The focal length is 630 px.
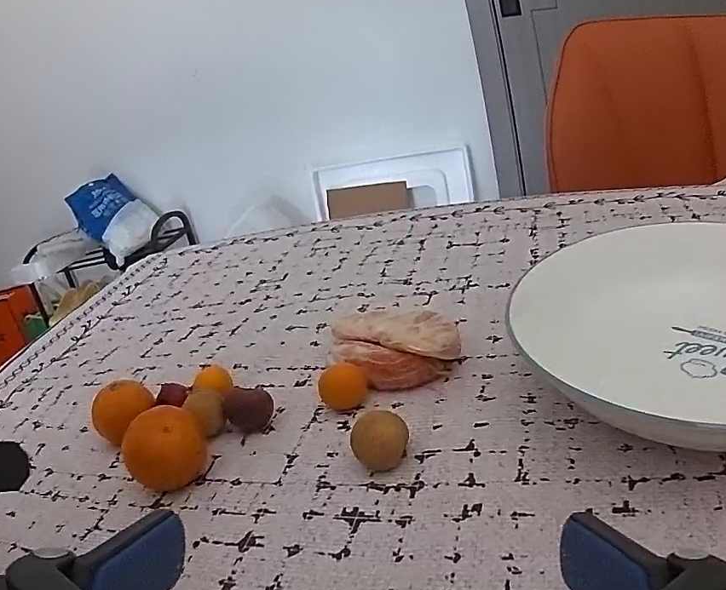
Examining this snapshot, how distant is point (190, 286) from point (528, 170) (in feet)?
4.504

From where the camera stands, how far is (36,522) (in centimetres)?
28.7

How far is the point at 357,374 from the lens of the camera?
0.321m

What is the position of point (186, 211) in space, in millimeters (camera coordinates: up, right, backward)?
(288, -590, -2073)

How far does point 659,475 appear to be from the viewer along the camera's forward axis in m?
0.228

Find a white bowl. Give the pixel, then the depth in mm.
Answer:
(573,288), 336 mm

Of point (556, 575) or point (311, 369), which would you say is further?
point (311, 369)

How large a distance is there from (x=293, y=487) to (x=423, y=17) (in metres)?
1.620

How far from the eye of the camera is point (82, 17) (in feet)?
6.071

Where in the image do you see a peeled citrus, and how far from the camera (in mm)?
(395, 347), 330 mm

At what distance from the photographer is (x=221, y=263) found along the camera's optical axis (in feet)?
1.972

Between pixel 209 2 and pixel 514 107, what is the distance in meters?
0.953

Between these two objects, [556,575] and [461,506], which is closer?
[556,575]

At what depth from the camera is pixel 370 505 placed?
0.834ft

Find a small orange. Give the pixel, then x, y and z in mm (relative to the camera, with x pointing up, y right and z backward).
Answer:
(343, 386), at (-46, -10, -318)

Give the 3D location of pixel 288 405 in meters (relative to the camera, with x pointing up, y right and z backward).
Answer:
(-0.060, -0.041, -0.342)

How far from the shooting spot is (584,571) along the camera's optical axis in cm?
11.0

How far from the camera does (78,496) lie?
0.988 ft

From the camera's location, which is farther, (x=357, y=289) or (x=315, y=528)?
(x=357, y=289)

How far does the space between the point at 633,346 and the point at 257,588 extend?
0.217 metres

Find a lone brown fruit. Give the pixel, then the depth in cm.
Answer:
(380, 438), 26.9 cm
